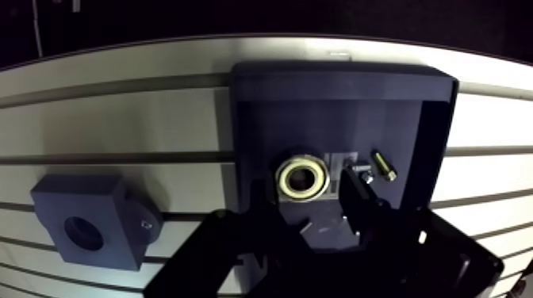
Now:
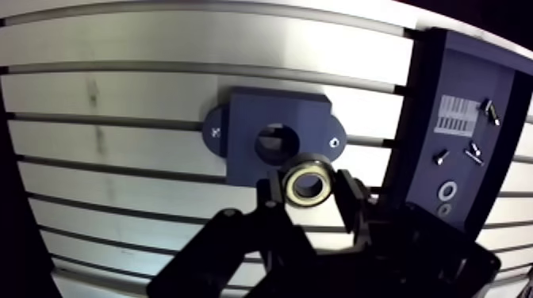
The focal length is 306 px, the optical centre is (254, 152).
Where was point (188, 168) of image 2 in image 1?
[47, 241]
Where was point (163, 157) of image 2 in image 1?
[28, 232]
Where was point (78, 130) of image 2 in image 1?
out of view
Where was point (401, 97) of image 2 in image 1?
[217, 164]
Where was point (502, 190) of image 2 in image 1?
hidden
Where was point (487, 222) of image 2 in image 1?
hidden
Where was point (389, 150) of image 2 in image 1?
hidden
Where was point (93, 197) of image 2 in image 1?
[3, 259]
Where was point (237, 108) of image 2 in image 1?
[38, 204]
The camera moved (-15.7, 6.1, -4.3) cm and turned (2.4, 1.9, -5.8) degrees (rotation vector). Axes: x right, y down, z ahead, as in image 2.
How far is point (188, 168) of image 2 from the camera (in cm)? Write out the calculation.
Match in image 1: (47, 241)
Lens distortion: too large to triangulate
Depth by eye ≈ 26.8 cm
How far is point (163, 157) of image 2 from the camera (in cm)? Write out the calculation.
Match in image 1: (28, 232)
Lens distortion: too large to triangulate
Depth by eye ≈ 26.4 cm
